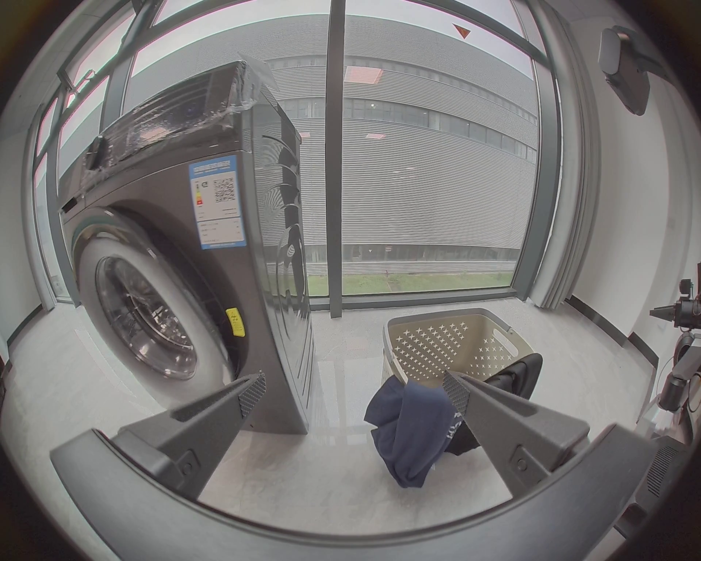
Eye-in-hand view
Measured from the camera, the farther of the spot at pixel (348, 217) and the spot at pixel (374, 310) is the spot at pixel (374, 310).
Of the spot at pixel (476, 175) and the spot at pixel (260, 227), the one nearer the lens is the spot at pixel (260, 227).
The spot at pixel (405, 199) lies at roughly 96.8 cm from the camera.
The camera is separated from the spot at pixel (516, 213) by 104.7 cm.
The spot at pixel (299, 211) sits 51.8 cm from the camera.
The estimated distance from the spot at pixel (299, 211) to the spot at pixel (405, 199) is 67.7 cm.
